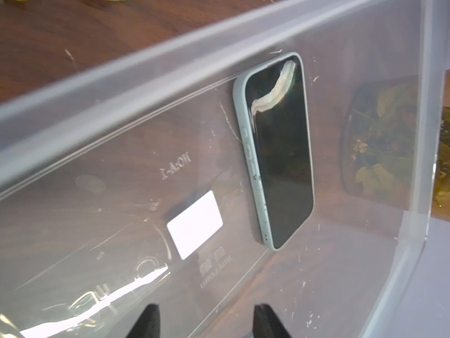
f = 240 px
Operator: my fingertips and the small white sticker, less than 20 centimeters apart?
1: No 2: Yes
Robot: 2
